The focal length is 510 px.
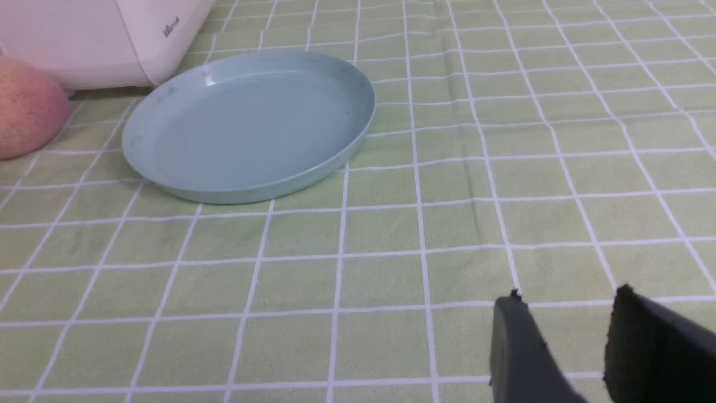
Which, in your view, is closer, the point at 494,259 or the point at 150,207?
the point at 494,259

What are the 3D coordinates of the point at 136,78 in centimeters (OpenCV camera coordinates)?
(-19.1, -10.9, 41.9)

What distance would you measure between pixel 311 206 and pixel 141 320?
11.8cm

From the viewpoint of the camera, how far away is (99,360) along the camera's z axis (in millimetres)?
257

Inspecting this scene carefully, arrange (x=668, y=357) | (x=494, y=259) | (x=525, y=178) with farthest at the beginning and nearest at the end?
(x=525, y=178), (x=494, y=259), (x=668, y=357)

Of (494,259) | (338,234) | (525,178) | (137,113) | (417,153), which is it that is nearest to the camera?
(494,259)

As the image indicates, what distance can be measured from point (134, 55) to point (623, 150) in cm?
37.0

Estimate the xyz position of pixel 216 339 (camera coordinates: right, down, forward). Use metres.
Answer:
(-0.078, 0.066, 0.259)

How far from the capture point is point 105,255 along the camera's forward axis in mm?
311

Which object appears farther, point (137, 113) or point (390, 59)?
point (390, 59)

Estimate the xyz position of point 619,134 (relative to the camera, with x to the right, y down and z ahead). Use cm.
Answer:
(17.2, -5.2, 35.0)

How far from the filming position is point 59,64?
1.337 feet

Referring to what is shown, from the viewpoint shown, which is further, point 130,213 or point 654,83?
point 654,83

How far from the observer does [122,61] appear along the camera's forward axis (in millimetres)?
407

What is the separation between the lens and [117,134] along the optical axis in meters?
0.411

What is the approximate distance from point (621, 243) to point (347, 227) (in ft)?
0.510

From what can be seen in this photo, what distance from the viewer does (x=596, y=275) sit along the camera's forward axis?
26.7cm

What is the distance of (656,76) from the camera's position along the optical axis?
15.77 inches

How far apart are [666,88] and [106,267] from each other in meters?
0.411

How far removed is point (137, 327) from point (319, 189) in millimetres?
136

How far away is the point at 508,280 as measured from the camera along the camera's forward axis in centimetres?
26.9

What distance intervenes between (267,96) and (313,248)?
0.181 metres

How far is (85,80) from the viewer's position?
41.9 cm
